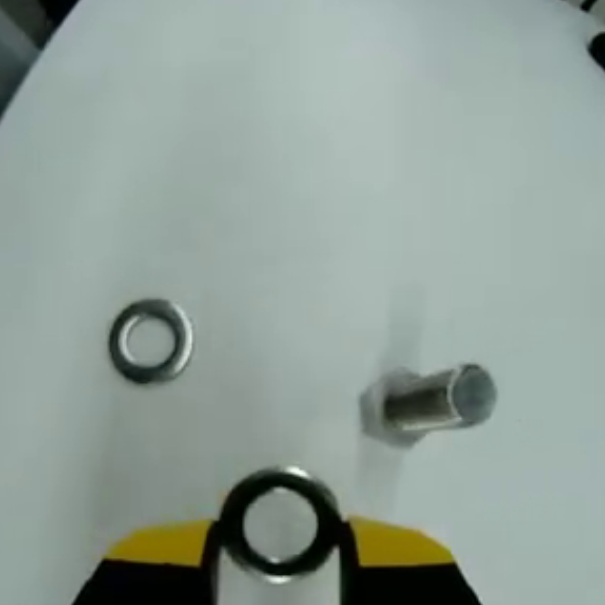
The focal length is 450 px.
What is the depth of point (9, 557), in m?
0.155
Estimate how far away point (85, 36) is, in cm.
22.4
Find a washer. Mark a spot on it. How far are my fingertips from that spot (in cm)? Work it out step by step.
Where the fingertips would meet: at (278, 531), depth ≈ 12.5 cm
Washer: at (152, 308), depth ≈ 18.4 cm
Forward = object depth - fingertip depth = 18.4 - 12.5 = 5.9 cm
Right of the fingertips ≈ -5.1 cm
Down from the fingertips ≈ -7.0 cm
Total distance = √(forward² + right² + down²) = √(5.9² + (-5.1)² + (-7.0)²) = 10.5 cm
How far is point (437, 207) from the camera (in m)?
0.206
